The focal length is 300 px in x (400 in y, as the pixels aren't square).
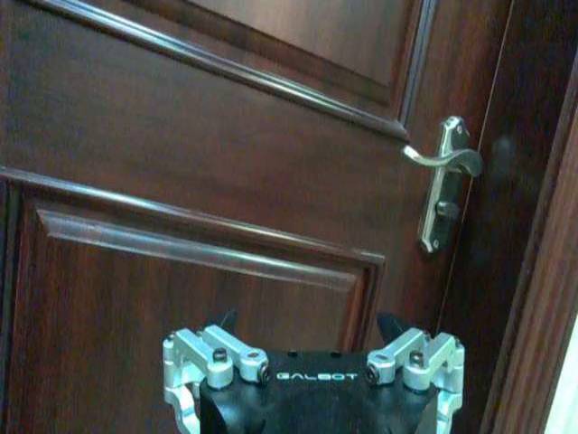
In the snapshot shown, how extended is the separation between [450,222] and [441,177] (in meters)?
0.053

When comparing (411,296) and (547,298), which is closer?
(547,298)

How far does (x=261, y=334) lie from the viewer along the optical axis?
1.252ft

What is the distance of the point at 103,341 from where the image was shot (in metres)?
0.337

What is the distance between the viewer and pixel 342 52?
13.94 inches

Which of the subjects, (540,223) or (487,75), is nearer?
(540,223)

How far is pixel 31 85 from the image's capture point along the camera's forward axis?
28.6 cm

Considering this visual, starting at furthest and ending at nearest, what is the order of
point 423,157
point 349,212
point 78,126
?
point 349,212 > point 423,157 > point 78,126

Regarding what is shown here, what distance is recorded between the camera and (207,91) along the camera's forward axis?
0.323 m

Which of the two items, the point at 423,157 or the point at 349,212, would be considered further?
the point at 349,212

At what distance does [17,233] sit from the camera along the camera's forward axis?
30.4 centimetres

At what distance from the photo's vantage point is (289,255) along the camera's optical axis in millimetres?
375

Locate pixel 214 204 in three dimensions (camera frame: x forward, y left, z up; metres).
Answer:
(0.343, 0.089, 0.013)

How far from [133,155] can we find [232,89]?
119 millimetres

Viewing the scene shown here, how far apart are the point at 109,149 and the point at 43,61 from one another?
0.080 metres

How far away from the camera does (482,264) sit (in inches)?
15.49

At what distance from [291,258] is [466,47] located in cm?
31.4

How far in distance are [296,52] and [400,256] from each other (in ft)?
0.807

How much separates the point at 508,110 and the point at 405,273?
0.208m

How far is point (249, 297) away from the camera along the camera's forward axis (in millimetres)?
370

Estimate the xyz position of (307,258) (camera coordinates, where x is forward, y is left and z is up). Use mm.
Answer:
(382, -21, -37)

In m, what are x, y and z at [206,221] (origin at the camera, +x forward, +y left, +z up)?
(0.342, 0.099, -0.001)

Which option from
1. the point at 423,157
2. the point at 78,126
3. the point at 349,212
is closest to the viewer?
the point at 78,126
